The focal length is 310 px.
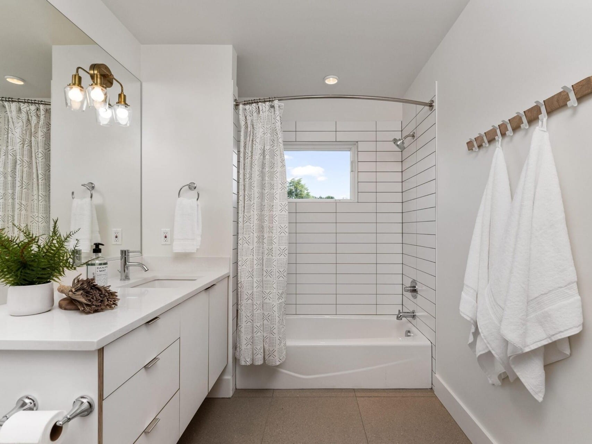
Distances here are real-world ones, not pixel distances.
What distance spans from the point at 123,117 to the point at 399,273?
263cm

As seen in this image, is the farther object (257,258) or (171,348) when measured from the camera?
(257,258)

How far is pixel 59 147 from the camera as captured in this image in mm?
1496

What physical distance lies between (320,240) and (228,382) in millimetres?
1486

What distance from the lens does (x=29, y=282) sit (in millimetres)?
1053

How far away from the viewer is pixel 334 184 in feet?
10.3

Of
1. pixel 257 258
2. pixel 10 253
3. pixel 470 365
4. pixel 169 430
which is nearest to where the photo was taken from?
pixel 10 253

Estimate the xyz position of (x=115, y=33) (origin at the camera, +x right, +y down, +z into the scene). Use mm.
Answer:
(-1117, -1162, 1902)

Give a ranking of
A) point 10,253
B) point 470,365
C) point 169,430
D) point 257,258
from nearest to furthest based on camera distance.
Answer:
point 10,253 < point 169,430 < point 470,365 < point 257,258

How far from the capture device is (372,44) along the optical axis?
2.14 m

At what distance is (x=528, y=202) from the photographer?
1131 mm

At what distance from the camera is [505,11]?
1.43 meters

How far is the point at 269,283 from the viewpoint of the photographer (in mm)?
2193

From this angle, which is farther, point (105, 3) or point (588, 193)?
point (105, 3)

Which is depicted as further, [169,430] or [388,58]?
[388,58]

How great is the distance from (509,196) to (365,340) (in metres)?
1.50

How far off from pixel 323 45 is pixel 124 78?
53.2 inches

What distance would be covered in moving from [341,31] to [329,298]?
225 centimetres

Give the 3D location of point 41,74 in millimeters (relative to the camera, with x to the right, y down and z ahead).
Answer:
(-1146, -668, 1391)

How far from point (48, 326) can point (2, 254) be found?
0.31 metres

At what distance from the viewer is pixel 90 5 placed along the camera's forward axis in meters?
1.70

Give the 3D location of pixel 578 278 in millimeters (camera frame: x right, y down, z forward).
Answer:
(976, 194, 1066)

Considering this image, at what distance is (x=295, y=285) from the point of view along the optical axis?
10.0 ft
